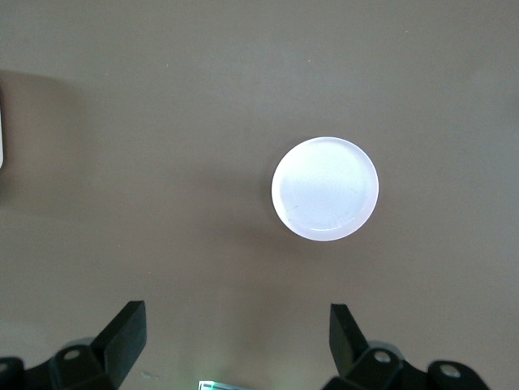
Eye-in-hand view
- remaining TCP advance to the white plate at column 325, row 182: 15.7 inches
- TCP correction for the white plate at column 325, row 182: 5.0 inches right, 1.5 inches up
